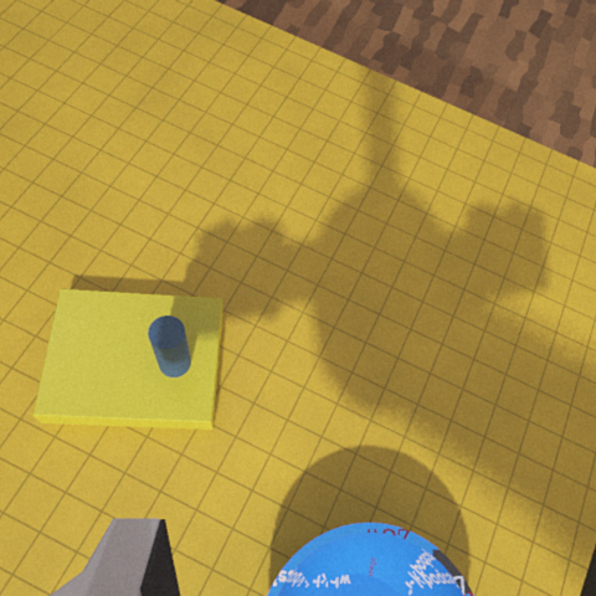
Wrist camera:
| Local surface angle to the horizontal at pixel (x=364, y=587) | 0 degrees |
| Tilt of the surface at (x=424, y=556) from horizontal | 81 degrees |
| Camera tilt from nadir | 26 degrees |
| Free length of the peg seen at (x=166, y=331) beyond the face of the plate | 0.035 meters |
